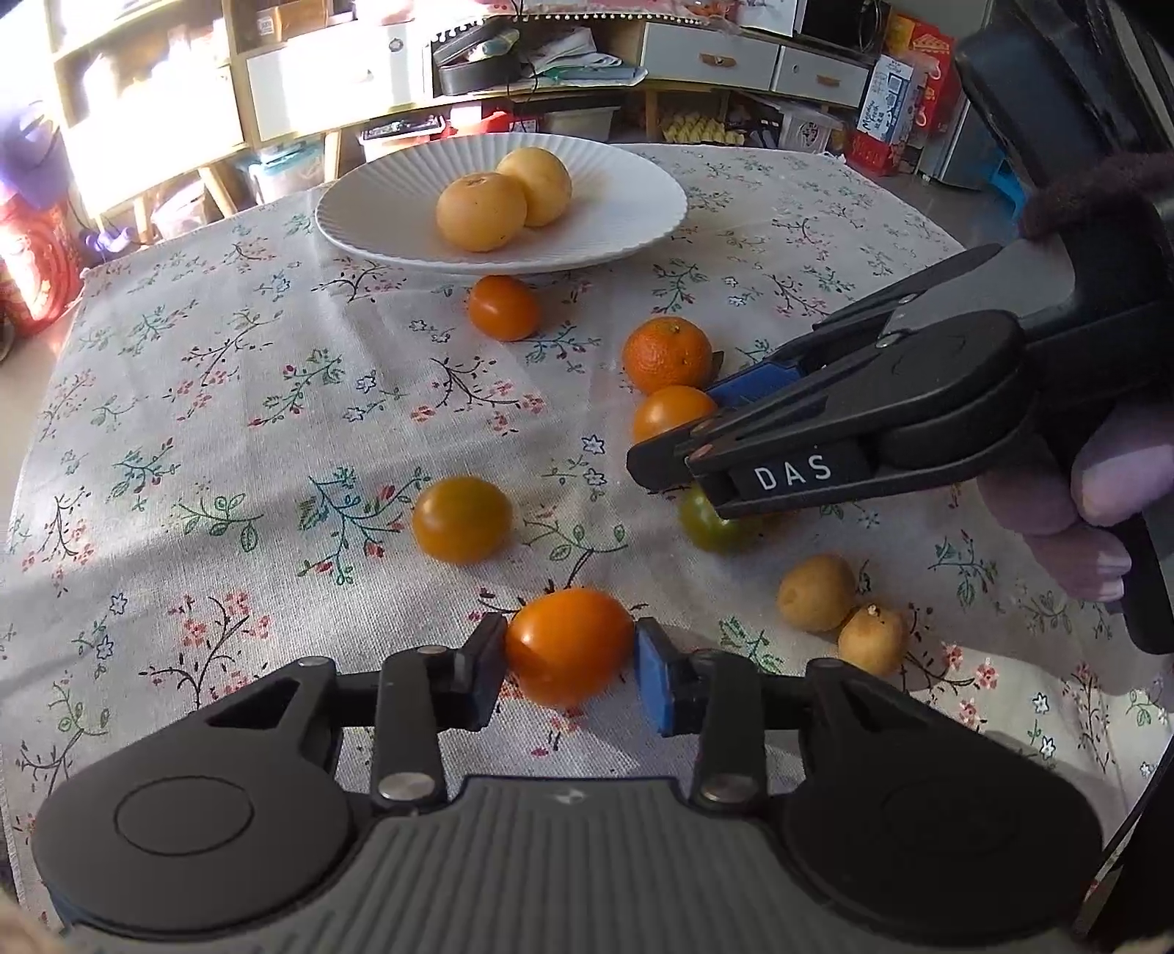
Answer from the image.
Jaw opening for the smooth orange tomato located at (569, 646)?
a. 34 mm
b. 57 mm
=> a.
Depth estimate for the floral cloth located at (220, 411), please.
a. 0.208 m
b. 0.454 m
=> a.
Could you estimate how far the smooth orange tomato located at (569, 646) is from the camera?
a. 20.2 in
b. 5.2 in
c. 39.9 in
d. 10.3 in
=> b.
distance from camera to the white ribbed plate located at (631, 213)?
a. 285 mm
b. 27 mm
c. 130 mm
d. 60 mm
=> a.
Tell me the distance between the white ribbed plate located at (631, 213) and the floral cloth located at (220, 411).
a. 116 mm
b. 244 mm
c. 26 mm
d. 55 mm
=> b.
